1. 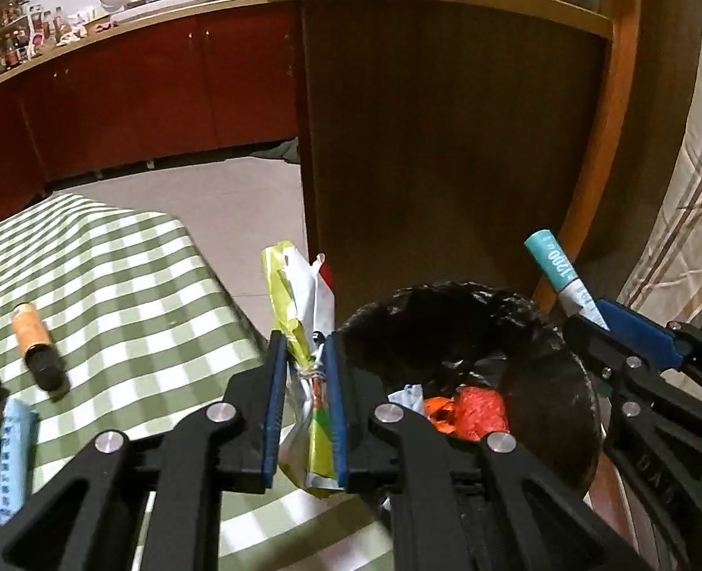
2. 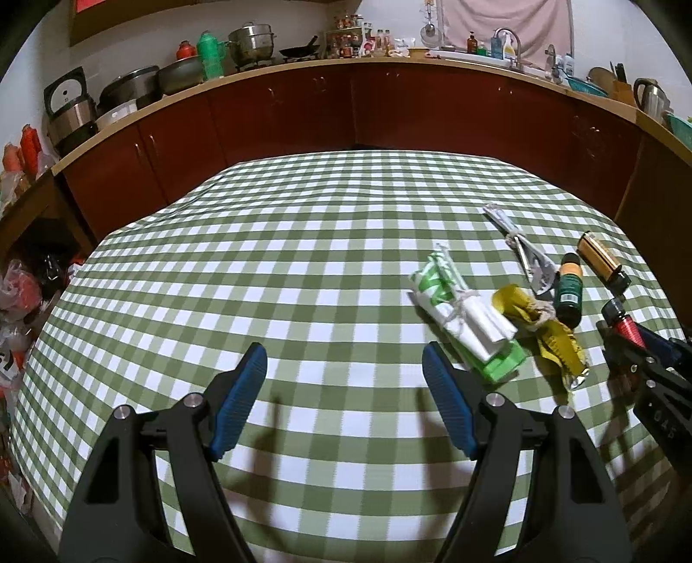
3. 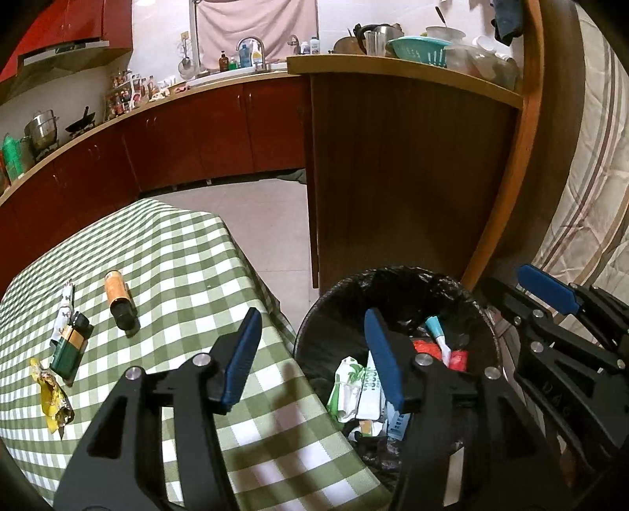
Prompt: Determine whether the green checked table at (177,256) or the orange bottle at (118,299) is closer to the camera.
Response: The orange bottle.

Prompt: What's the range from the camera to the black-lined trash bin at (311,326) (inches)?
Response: 9.4 inches.

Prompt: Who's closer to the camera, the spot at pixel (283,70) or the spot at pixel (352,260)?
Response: The spot at pixel (352,260).

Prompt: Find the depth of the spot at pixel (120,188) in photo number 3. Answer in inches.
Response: 53.4 inches.

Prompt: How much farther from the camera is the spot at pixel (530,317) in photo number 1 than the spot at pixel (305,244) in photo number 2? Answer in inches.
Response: 2.0 inches.

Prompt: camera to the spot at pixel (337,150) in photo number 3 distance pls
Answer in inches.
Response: 19.5 inches.

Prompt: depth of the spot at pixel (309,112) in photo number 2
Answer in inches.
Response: 52.7 inches.

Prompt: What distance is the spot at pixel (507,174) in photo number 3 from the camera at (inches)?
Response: 18.9 inches.

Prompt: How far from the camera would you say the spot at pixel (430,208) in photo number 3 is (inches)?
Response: 23.6 inches.

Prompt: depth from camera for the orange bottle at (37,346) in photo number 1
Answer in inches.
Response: 5.9 inches.

